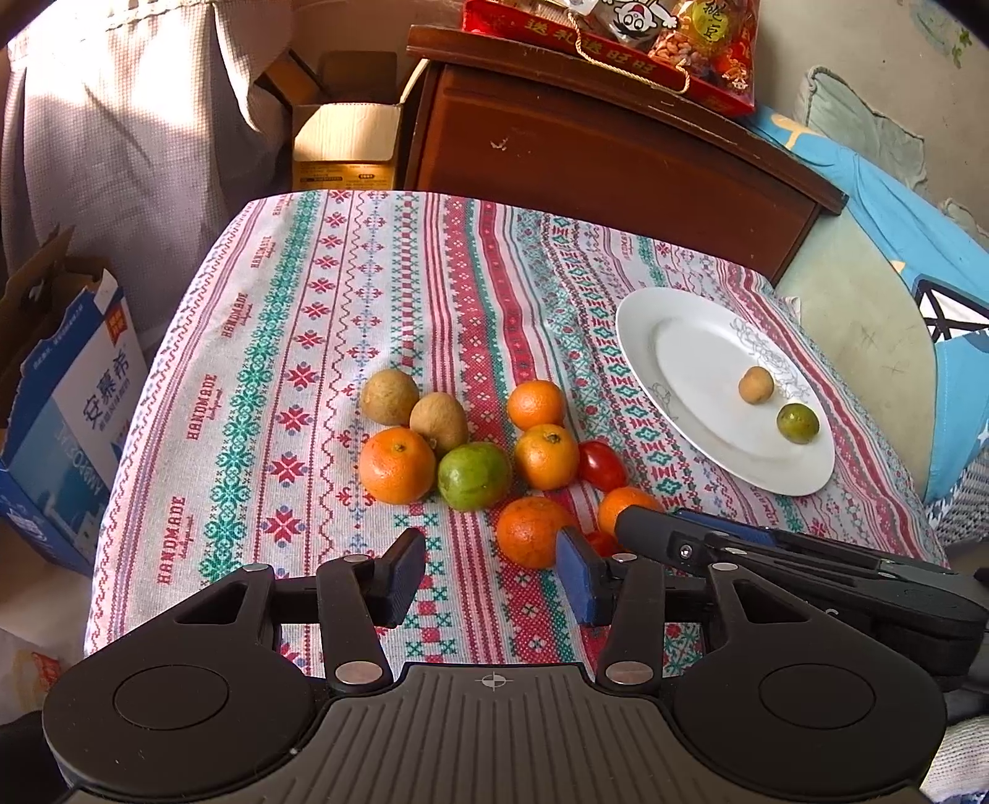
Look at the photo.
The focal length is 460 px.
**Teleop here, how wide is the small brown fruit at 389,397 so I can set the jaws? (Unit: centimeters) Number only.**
2.5

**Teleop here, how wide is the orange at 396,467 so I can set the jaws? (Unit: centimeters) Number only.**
3.2

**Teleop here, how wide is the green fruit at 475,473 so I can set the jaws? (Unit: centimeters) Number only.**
3.1

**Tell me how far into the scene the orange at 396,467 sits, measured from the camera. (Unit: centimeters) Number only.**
18.1

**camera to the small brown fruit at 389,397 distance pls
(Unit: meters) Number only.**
0.203

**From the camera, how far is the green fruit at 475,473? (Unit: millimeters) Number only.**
187

